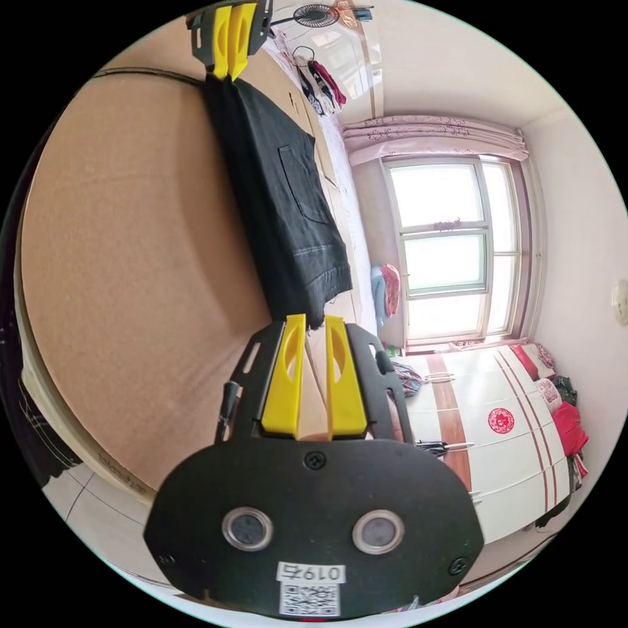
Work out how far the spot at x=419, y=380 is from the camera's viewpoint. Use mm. Approx. 3112mm
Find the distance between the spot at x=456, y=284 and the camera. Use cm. Approx. 385.7cm
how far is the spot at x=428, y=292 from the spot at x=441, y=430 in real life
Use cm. Approx. 322.0cm
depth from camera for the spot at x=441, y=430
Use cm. Approx. 228.8cm
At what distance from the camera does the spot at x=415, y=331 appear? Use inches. Approx. 181.4in
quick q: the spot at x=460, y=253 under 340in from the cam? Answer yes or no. Yes
